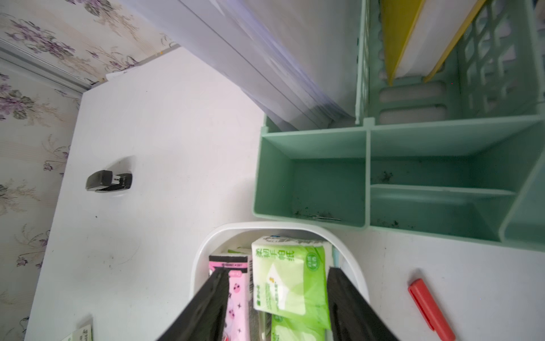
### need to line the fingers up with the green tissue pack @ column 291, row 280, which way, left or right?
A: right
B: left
A: right

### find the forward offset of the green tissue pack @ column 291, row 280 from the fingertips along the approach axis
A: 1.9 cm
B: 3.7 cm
B: 3.7 cm

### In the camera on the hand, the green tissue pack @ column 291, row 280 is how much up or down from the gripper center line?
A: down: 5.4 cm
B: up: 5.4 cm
A: down: 5.4 cm

